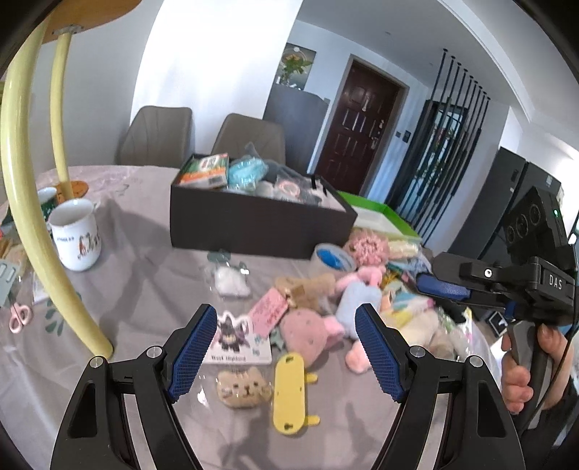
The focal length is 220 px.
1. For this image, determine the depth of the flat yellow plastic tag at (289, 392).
The camera is 19.1 cm from the flat yellow plastic tag at (289, 392).
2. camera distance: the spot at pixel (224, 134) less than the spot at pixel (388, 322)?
Nope
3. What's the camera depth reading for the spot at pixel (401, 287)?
The depth is 37.2 cm.
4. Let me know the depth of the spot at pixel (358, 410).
20.4 cm or so.
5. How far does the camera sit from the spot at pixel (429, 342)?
I'd estimate 27.1 cm.
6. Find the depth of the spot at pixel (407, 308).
Roughly 29.8 cm from the viewpoint.
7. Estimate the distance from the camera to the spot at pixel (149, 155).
It's roughly 106.1 cm from the lens.
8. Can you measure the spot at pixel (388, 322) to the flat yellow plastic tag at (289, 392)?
roughly 16.9 cm
